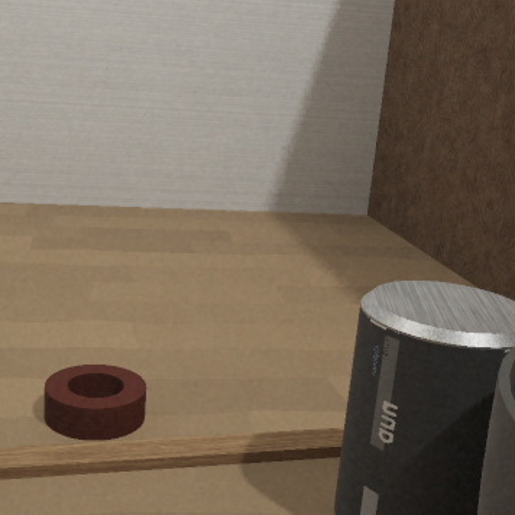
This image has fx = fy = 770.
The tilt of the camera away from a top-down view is 74°.
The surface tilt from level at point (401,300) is 0°.
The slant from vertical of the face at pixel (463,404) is 0°.
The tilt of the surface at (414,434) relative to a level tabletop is 90°.
